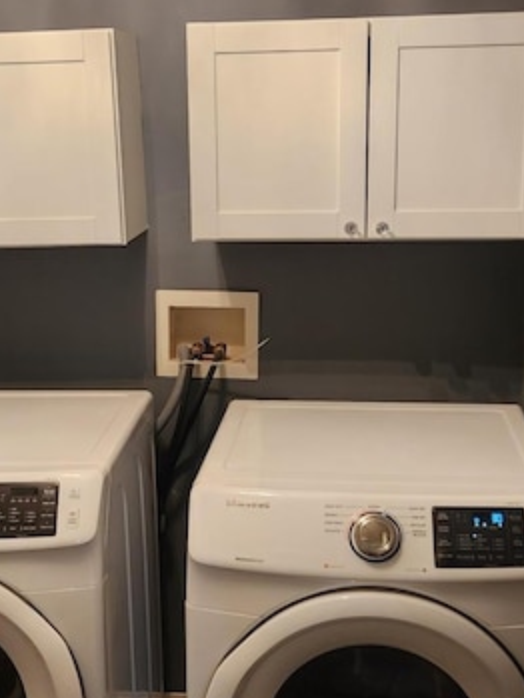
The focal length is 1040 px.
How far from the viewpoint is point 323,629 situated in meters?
1.81

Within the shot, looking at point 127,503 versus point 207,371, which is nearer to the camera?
point 127,503

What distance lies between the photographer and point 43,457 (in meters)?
2.03

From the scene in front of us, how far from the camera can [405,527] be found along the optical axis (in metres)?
1.81

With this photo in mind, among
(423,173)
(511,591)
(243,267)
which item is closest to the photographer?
(511,591)

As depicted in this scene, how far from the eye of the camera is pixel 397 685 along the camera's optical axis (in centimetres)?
191

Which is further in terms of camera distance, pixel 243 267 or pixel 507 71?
pixel 243 267

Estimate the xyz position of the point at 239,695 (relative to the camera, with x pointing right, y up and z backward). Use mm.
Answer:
(-42, -608, -1832)

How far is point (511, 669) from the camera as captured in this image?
178cm

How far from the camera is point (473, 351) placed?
254cm

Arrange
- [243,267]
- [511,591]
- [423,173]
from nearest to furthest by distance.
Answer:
[511,591], [423,173], [243,267]

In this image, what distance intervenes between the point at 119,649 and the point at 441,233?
3.52 feet

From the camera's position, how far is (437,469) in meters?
1.97

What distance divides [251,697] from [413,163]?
3.55 feet

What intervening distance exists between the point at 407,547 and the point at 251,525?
270mm

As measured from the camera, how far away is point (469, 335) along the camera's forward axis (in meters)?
2.53

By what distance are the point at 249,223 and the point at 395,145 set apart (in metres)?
0.34

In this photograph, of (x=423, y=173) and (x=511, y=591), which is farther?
(x=423, y=173)

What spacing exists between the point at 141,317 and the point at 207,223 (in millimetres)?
463

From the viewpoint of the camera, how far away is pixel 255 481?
6.24 ft

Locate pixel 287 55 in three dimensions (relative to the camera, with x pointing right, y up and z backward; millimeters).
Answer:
(48, 590, -2099)

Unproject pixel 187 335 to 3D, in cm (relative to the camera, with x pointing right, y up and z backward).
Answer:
(-19, 3, -258)

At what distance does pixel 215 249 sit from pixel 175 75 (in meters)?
0.42
